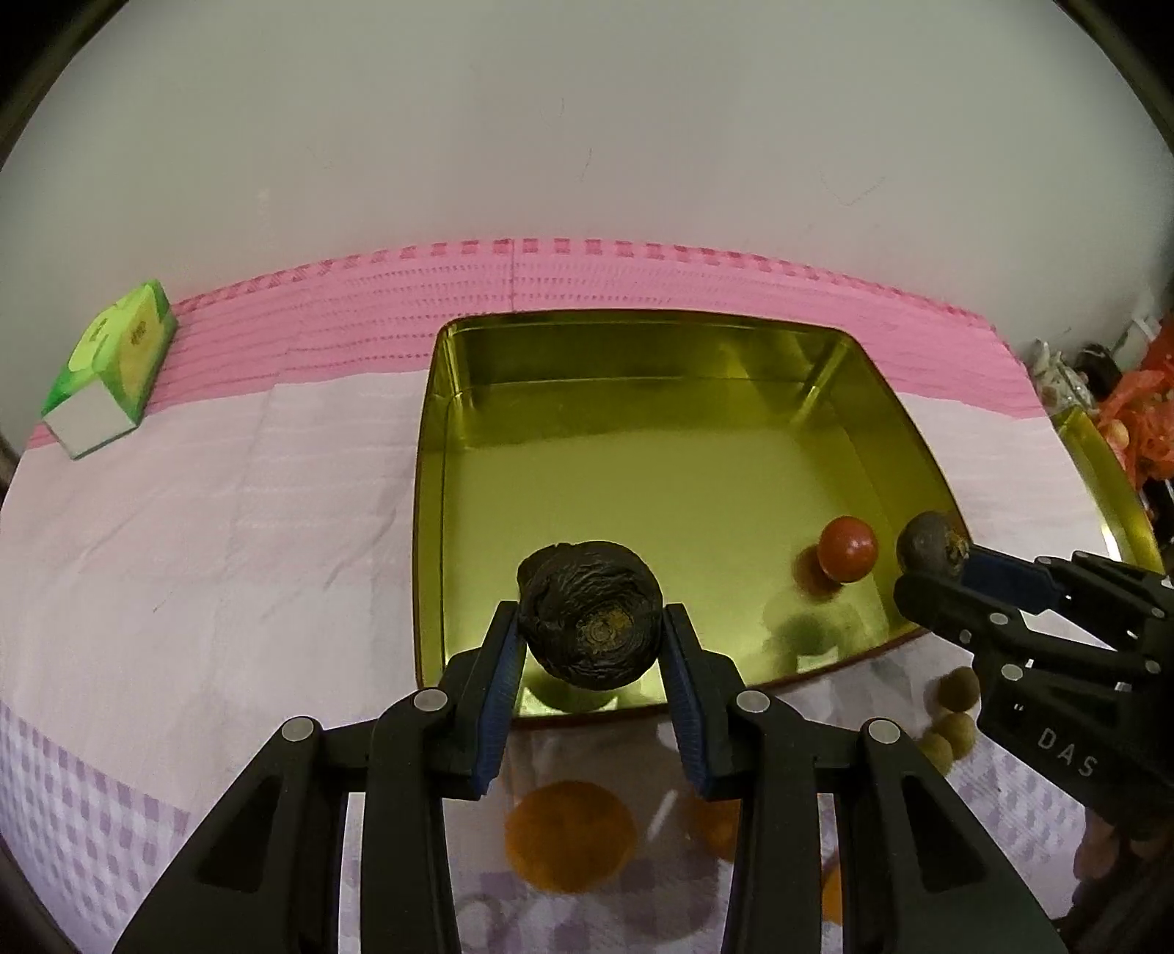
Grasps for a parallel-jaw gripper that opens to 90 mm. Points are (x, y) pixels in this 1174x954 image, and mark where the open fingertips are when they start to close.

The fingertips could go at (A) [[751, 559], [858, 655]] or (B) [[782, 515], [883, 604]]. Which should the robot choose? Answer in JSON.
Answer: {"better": "B", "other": "misses"}

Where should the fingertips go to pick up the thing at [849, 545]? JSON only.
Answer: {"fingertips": [[804, 517], [864, 603]]}

